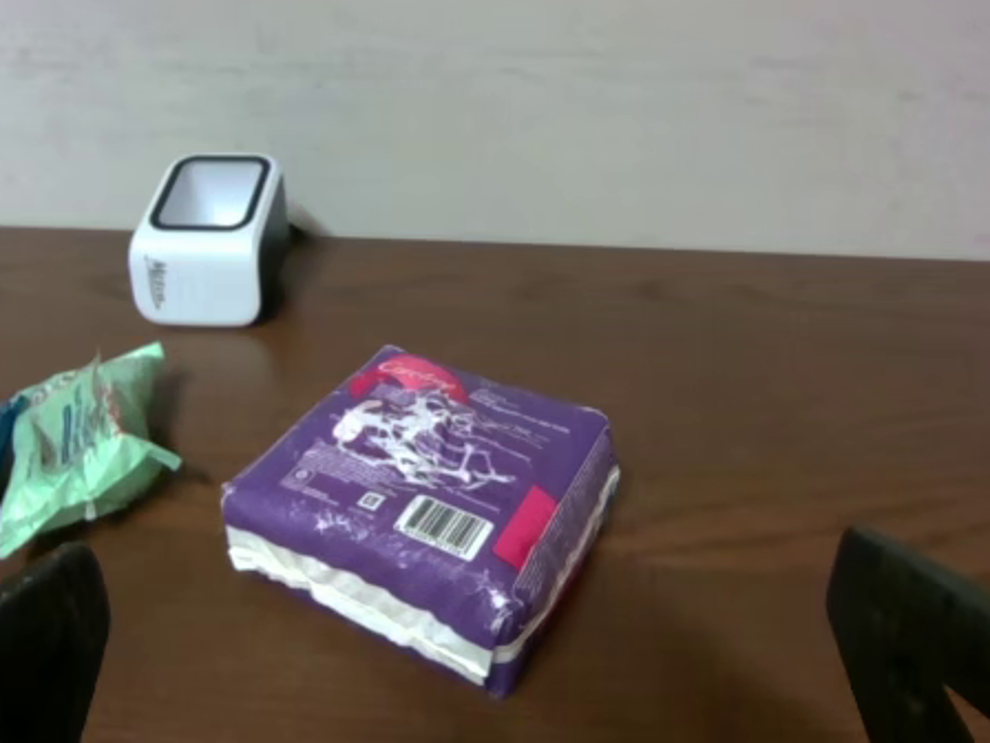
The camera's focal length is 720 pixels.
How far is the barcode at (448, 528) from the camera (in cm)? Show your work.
True size ≈ 3.0 cm
Endpoints: (405, 511), (483, 542)
Size in pixels = sqrt((483 - 405)^2 + (542 - 511)^2) = 84 px
Depth = focal length * true size / size in pixels = 720 * 3.0 / 84 = 25.7 cm
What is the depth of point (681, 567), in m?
0.313
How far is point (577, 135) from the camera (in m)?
0.559
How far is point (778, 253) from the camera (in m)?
0.590
